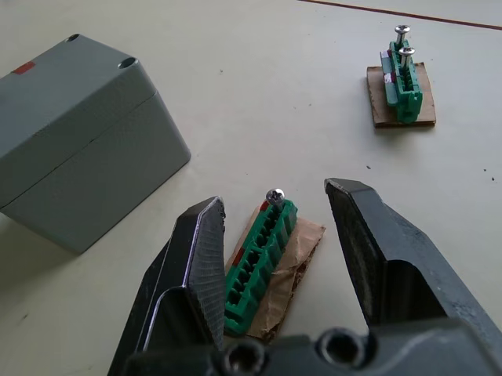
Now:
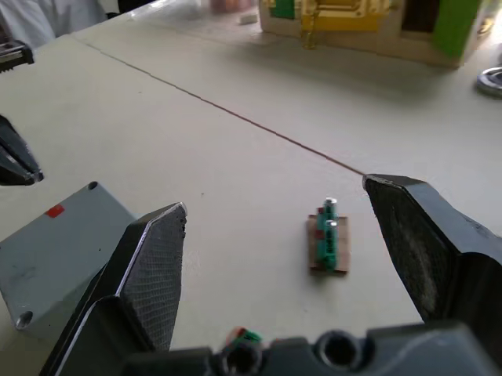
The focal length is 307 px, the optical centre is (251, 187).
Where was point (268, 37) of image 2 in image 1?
out of view
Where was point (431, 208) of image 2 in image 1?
on the gripper
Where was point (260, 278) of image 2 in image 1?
[306, 142]
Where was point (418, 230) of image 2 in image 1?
on the gripper
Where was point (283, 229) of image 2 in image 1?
[333, 89]
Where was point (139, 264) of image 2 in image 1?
on the gripper
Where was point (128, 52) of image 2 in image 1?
out of view
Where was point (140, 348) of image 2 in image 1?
on the gripper
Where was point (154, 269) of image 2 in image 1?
on the gripper
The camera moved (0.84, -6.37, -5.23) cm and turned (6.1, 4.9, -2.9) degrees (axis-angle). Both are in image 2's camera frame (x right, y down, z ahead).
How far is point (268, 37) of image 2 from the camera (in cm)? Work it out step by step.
Same point in image 1: out of view, so can't triangulate
Estimated depth ≈ 47.8 cm
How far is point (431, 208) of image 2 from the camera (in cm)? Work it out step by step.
Same point in image 1: it moves with the camera, so can't triangulate
Estimated depth ≈ 6.8 cm
